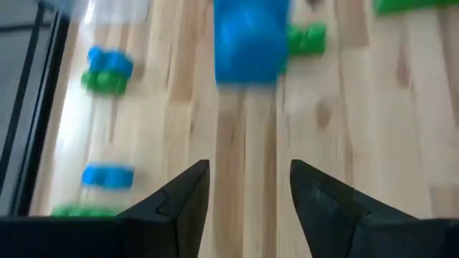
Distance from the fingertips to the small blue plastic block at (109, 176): 288 millimetres.
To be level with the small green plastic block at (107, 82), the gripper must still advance 276 millimetres.
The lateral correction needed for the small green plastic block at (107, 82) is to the left.
